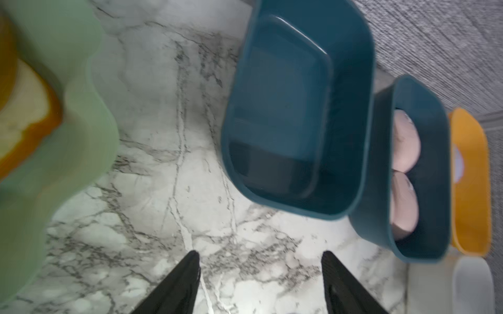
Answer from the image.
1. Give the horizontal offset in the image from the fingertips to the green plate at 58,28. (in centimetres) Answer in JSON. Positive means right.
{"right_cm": -12.5}
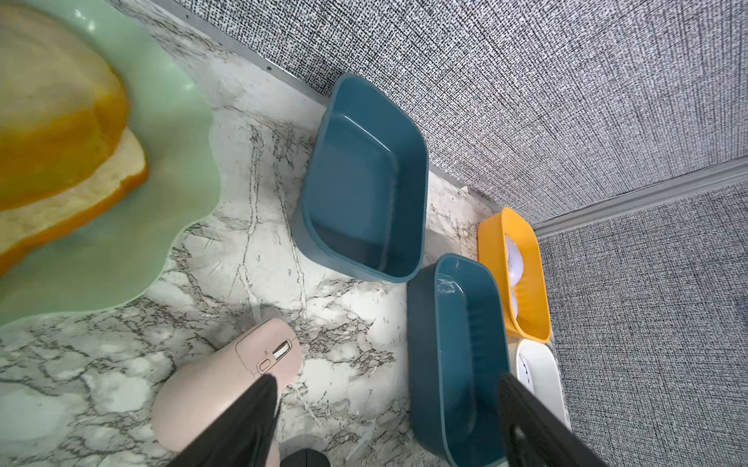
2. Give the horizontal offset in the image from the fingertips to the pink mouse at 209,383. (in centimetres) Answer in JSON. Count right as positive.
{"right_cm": -12.5}
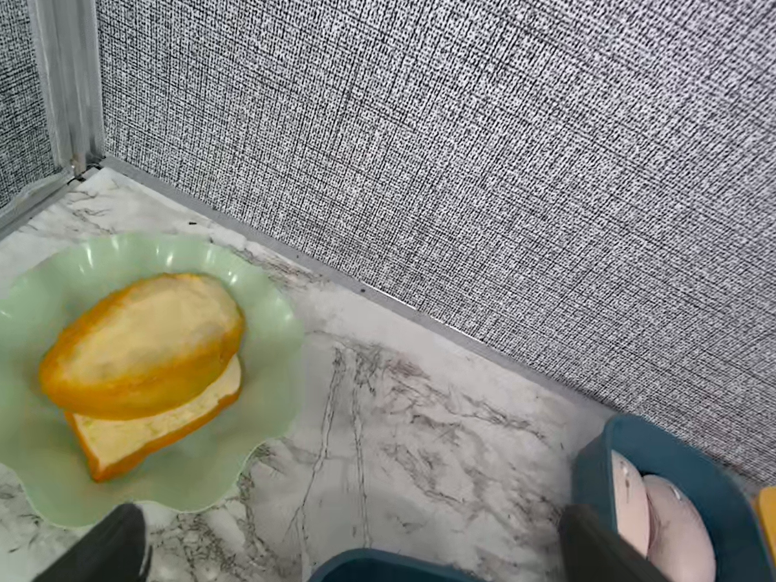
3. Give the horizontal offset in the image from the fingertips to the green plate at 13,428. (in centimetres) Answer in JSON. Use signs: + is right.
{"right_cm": -20.9}
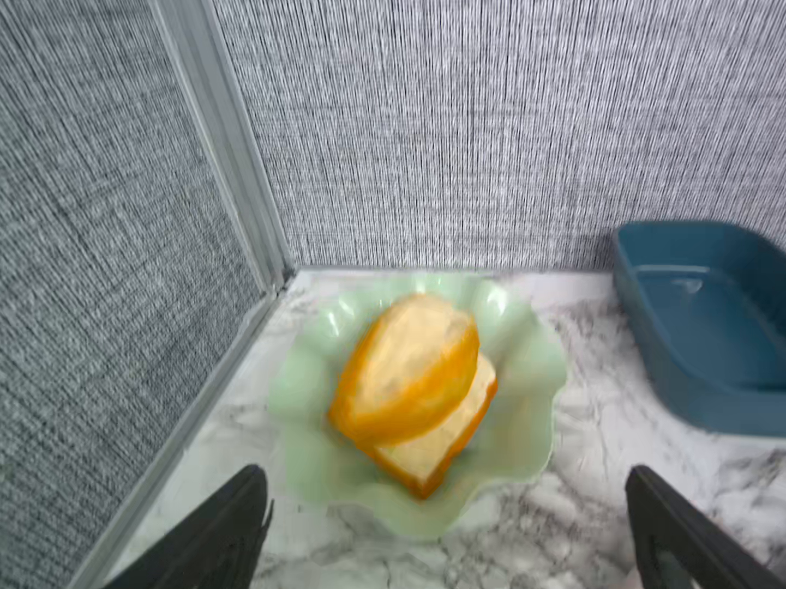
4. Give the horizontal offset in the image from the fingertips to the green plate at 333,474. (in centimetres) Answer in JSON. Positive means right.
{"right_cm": -6.4}
